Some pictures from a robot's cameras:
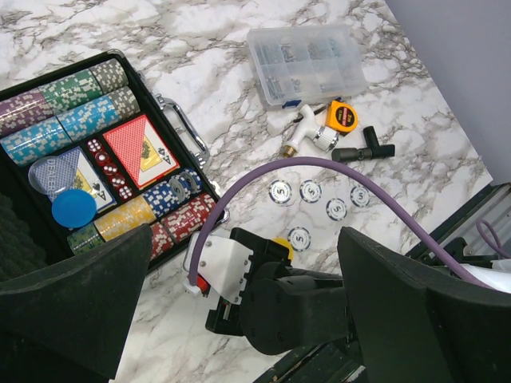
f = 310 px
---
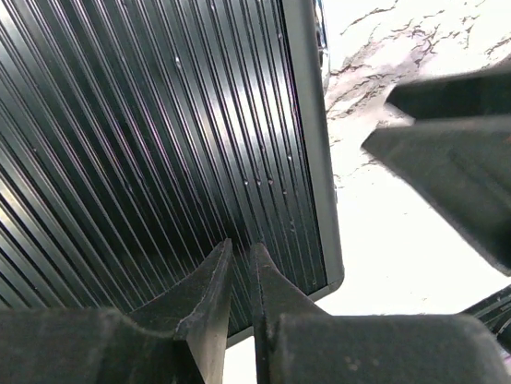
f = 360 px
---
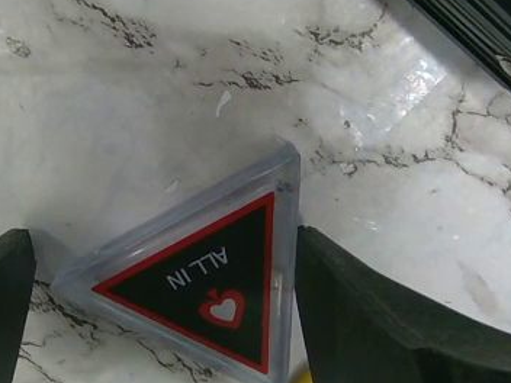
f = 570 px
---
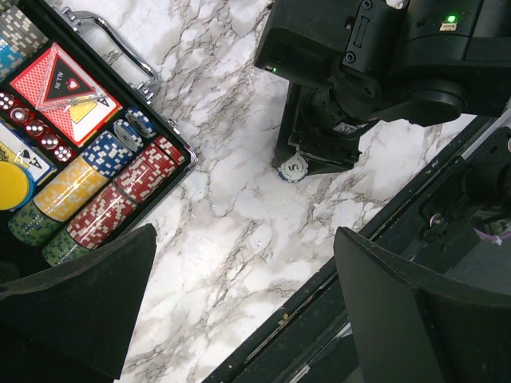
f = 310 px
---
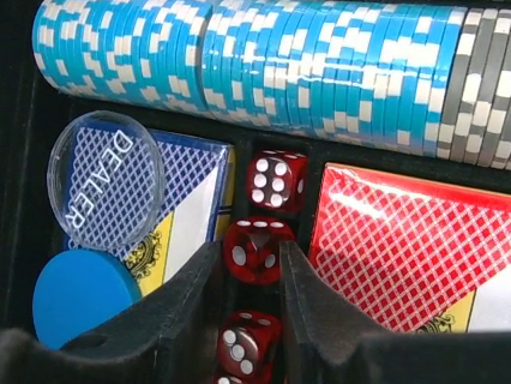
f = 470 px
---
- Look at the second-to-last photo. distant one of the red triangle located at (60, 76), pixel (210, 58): Pixel (210, 58).
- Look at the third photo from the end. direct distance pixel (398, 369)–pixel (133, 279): 0.09 meters.
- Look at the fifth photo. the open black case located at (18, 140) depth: 0.17 meters.
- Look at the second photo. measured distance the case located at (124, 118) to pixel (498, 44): 0.26 meters.
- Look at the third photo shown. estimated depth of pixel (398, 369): 0.08 meters.
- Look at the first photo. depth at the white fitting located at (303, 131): 0.53 meters.
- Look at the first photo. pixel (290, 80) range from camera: 0.52 meters.
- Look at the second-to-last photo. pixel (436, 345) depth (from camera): 0.06 meters.
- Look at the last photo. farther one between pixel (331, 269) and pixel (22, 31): Pixel (22, 31).
